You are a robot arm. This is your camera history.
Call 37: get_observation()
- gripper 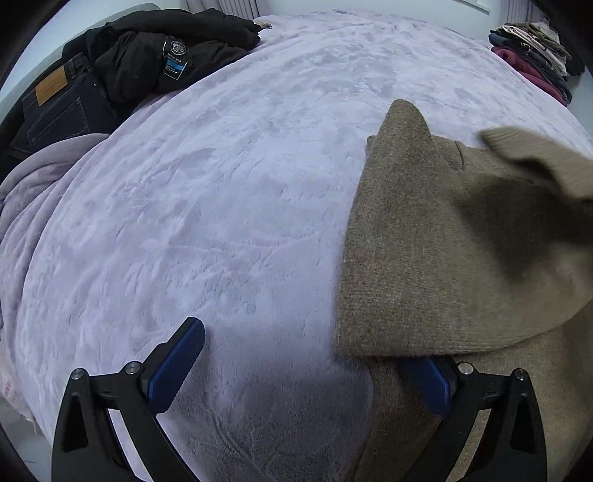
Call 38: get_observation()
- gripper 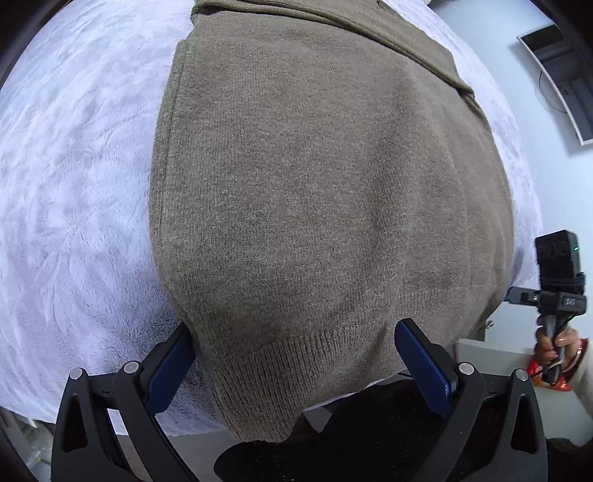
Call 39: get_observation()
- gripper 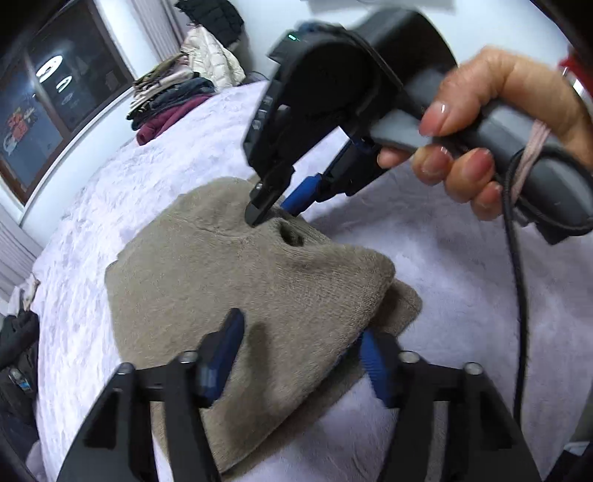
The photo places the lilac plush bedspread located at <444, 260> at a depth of 14.0 cm.
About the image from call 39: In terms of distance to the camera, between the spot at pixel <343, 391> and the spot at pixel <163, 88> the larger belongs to the spot at pixel <163, 88>.
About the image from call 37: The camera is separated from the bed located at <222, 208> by 13.9 cm.
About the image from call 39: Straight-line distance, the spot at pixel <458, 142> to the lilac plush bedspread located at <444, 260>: 9.2 cm.
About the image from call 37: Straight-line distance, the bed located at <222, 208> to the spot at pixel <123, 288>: 9.4 cm.
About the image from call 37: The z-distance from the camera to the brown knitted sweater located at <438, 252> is 9.6 cm.
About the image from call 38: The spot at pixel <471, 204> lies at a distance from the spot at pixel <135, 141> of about 25.8 cm.
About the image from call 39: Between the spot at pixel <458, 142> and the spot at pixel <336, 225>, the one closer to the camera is the spot at pixel <458, 142>.
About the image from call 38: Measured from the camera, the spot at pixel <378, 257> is 12.4 cm away.
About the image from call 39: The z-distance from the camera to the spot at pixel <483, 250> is 13.2 cm.
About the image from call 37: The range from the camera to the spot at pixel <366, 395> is 8.6 cm.
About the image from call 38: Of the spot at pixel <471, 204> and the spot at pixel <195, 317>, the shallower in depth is the spot at pixel <195, 317>.
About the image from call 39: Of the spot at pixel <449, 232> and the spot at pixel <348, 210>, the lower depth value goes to the spot at pixel <449, 232>.
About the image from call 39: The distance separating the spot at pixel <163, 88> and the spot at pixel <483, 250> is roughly 90.3 cm.
